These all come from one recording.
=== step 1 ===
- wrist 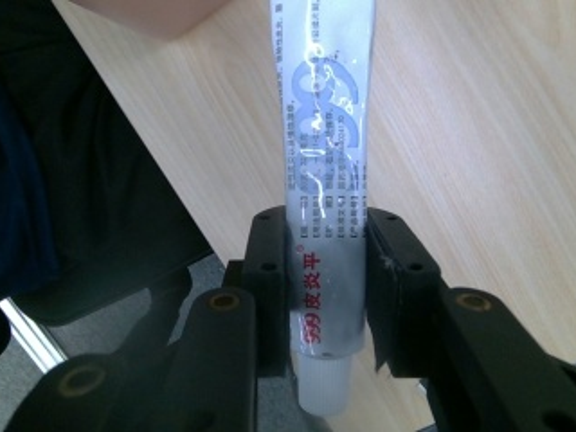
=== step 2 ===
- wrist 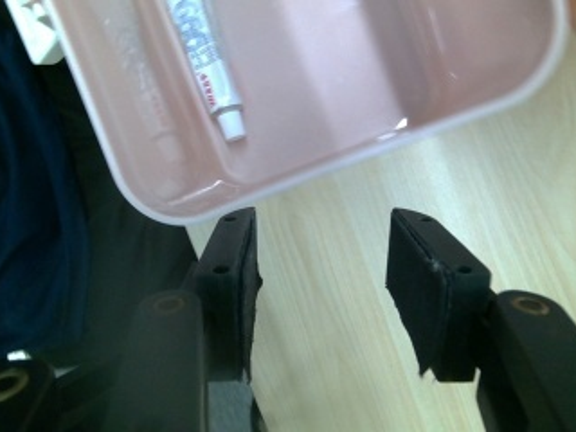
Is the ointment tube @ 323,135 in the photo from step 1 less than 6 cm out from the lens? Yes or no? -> no
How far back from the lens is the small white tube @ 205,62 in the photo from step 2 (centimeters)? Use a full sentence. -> The z-distance from the camera to the small white tube @ 205,62 in the photo from step 2 is 23.9 cm.
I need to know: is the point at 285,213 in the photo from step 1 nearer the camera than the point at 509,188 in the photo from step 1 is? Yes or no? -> yes
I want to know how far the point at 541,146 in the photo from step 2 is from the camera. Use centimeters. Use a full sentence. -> Looking through the camera, the point at 541,146 in the photo from step 2 is about 23.9 cm away.
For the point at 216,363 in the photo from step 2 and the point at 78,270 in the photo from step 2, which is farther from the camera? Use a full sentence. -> In terms of distance to the camera, between the point at 216,363 in the photo from step 2 and the point at 78,270 in the photo from step 2 the larger belongs to the point at 78,270 in the photo from step 2.
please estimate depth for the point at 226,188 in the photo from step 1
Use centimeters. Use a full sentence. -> The camera's distance to the point at 226,188 in the photo from step 1 comes out to 25.4 cm.
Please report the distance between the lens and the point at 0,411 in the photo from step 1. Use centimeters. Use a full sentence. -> The distance between the lens and the point at 0,411 in the photo from step 1 is 108.3 cm.
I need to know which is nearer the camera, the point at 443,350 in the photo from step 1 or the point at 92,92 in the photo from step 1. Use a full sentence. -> For the point at 443,350 in the photo from step 1 versus the point at 92,92 in the photo from step 1, closer to the camera is the point at 443,350 in the photo from step 1.
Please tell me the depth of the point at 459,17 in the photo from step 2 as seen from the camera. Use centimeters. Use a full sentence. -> The range from the camera to the point at 459,17 in the photo from step 2 is 23.5 cm.
